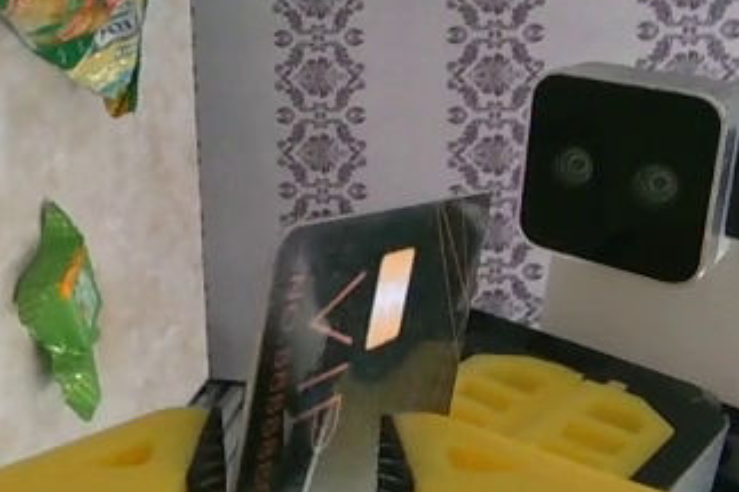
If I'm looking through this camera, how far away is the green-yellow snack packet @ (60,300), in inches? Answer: approximately 16.0 in
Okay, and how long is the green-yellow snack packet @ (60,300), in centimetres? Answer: approximately 8.2 cm
